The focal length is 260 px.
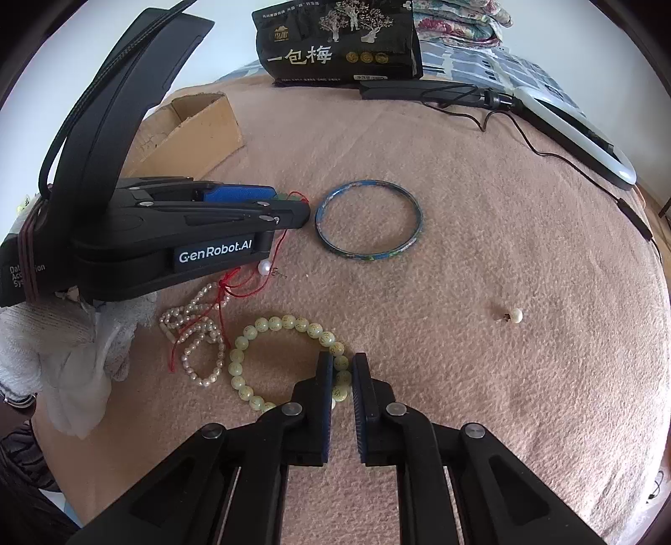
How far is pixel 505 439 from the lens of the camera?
0.095m

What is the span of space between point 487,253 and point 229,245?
14.5cm

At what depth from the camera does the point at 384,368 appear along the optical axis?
0.121 metres

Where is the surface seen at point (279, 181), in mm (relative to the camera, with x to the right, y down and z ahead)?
(-46, -88, 191)

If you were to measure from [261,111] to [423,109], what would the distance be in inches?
7.97

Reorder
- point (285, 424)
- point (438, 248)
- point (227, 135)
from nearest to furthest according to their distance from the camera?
point (285, 424), point (438, 248), point (227, 135)

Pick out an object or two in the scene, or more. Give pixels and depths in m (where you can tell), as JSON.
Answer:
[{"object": "pink blanket", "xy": [482, 235], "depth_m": 0.148}, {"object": "pale green bead bracelet", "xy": [269, 325]}]

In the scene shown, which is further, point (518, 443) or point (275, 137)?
point (275, 137)

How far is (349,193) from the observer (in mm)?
175

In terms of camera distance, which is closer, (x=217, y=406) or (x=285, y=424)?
(x=285, y=424)

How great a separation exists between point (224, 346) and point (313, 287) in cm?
6.1

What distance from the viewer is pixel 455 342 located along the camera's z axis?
0.121 metres

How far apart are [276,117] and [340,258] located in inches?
8.85

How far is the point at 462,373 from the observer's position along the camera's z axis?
0.375 ft

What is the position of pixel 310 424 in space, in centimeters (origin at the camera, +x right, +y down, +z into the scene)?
(-0.8, 4.0, 7.0)

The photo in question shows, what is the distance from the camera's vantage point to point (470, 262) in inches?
5.55

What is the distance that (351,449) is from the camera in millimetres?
106

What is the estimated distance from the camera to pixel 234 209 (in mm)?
103
